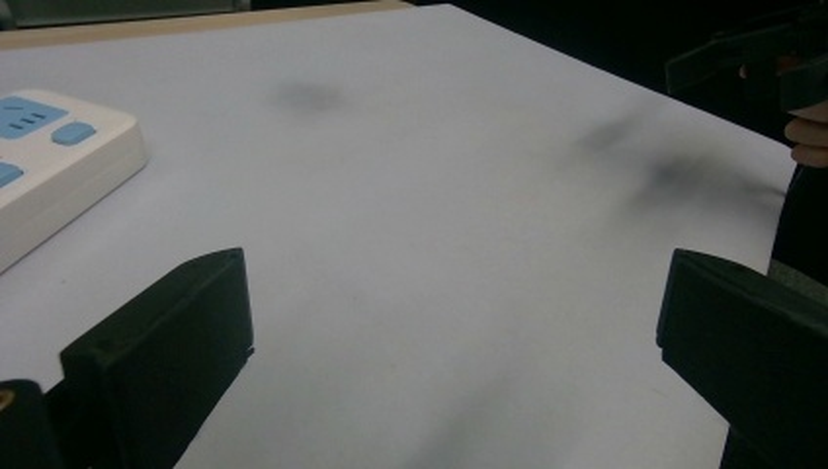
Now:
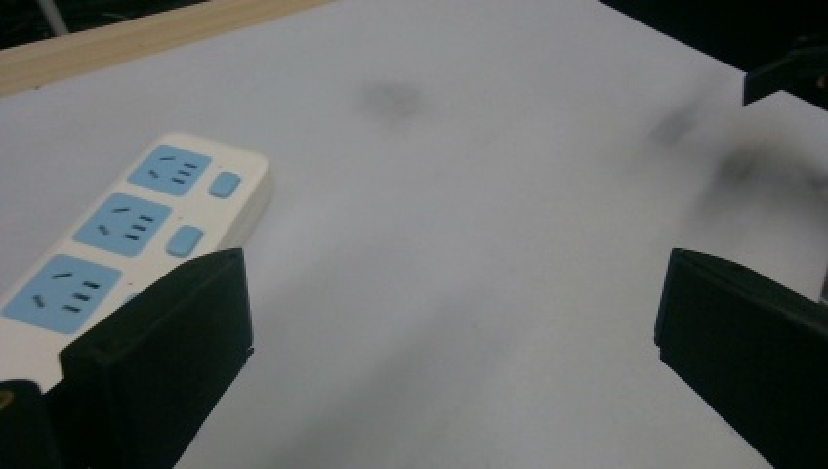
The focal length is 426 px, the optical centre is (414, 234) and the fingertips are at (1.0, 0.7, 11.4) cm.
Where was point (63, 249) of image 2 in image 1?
out of view
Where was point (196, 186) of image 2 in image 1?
[36, 132]
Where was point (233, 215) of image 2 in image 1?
[70, 162]
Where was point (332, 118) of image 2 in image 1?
[237, 106]
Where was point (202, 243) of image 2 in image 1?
[19, 180]
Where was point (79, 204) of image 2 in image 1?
out of view
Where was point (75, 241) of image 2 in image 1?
out of view
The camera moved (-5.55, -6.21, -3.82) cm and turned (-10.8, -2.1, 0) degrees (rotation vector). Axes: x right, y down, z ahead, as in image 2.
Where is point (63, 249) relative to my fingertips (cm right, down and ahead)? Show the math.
Same point in image 1: out of view, so can't triangulate
Depth by eye: about 20.3 cm
Right of the camera: about -17.0 cm
Down from the camera: about 0.7 cm
Offset = (right, down, depth) - fingertips = (-17.0, 0.7, 20.3) - (1.0, 0.7, 11.4) = (-18.0, 0.0, 8.9) cm
Between the fingers? no
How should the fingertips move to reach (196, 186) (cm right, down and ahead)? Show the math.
Same point in image 1: (36, 132)
Lens distortion: small
Corrected for the turn = (36, 132) rotated by (10.8, 2.1, 0) degrees = (40, 47)
Parallax in x = 40 - 196 = -156 px
Pixels from centre = 40 - 414 = -374 px
Depth = (focal length * move right - pixels from centre * move ahead) / parallax = (426 * (-5.55) - (-374) * (-3.82)) / (-156) = (-2364.3 - 1428.68) / (-156) = -3792.98 / (-156) = 24.3 cm
Right of the camera: about -12.6 cm
Down from the camera: about -2.8 cm
Offset = (right, down, depth) - fingertips = (-12.6, -2.8, 24.3) - (1.0, 0.7, 11.4) = (-13.6, -3.5, 12.9) cm
Between the fingers? no
